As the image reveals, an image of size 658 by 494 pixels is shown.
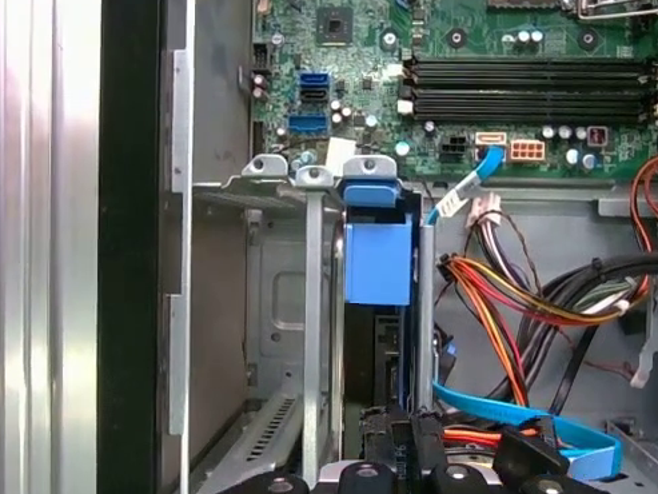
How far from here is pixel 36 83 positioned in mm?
352

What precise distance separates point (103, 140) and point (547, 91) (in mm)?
241

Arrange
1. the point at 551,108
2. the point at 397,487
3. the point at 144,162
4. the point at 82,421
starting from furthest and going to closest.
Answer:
1. the point at 82,421
2. the point at 551,108
3. the point at 144,162
4. the point at 397,487

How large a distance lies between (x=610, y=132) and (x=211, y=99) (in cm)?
22.2

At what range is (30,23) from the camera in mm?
351

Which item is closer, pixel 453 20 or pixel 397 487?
pixel 397 487

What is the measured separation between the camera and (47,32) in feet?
1.148

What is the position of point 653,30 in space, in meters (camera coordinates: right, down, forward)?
(0.186, -0.125, 0.290)

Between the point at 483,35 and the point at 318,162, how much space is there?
0.122 meters

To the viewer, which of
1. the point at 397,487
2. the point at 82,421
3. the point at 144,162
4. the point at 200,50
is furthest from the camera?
the point at 82,421

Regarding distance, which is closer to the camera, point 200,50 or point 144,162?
point 144,162

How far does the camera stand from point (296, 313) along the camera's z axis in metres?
0.334

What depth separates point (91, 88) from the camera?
348 mm

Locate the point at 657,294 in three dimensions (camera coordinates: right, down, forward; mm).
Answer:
(165, 24, 254)

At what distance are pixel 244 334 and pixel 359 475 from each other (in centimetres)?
22.8

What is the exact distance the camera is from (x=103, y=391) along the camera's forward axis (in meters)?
0.166

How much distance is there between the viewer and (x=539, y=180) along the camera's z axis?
0.999 feet

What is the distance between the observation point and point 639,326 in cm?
30.8

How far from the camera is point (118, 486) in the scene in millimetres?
166

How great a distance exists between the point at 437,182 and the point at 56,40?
262 millimetres

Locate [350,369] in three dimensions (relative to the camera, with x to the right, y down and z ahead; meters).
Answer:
(0.007, 0.041, 0.178)

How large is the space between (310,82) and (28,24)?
0.195m

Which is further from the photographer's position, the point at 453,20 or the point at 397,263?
the point at 453,20
